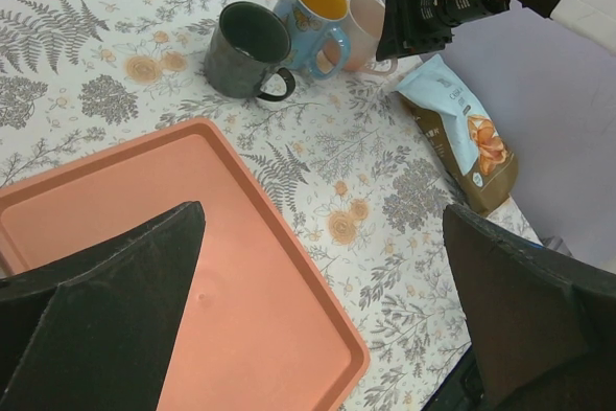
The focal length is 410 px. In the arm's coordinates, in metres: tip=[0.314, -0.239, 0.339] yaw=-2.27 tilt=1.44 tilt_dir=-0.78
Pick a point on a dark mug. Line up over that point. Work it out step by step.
Dark mug: at (237, 52)
Where the gripper would land: (154, 332)
Offset right in the image ~ 0.011 m
Offset up in the image ~ 0.280 m
Image right, in the arm's axes = (cos(yaw), sin(yaw)) = (cos(-2.27), sin(-2.27)) = (-0.644, -0.765)
Image up, in the arm's axes = (-sin(yaw), cos(yaw)) = (0.765, -0.644)
Move = offset right * image right + offset up * image up = 0.011 * (-0.644, -0.765) + 0.280 * (0.765, -0.644) = (0.207, -0.189) m
New position = tip + move = (0.314, -0.239) + (0.207, -0.189) = (0.521, -0.428) m
Distance to move = sqrt(0.207**2 + (-0.189)**2) = 0.280 m
Lined up already (within 0.02 m)? 0.280 >= 0.02, so no
